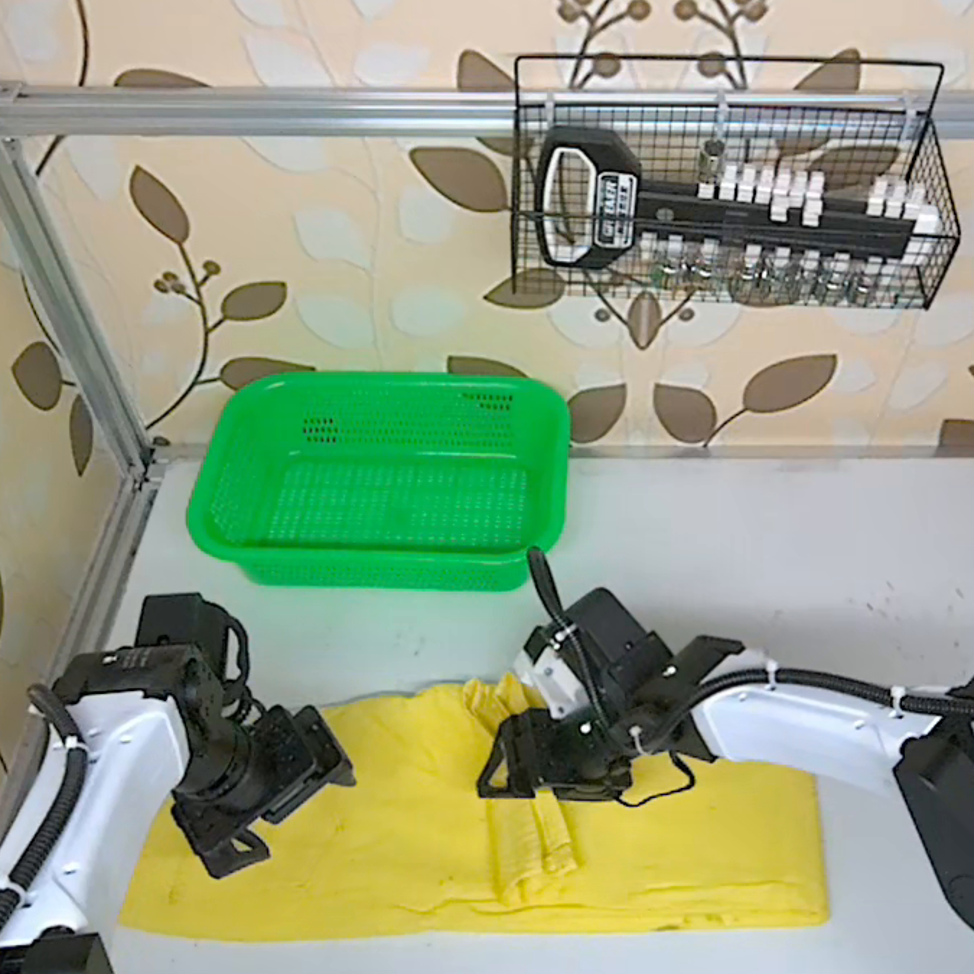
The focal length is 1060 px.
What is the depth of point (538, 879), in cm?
88.1
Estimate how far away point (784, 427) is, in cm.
124.1
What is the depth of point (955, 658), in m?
1.059
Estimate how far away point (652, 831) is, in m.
0.926
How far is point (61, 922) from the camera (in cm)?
44.9
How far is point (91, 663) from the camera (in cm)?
62.2
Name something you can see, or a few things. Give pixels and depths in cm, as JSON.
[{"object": "green plastic basket", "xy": [313, 478], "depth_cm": 120.5}]
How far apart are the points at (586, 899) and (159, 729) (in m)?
0.432
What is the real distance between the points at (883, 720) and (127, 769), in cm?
40.5
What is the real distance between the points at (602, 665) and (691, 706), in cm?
10.4
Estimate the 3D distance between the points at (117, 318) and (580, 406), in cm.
50.6
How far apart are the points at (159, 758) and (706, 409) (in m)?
0.801
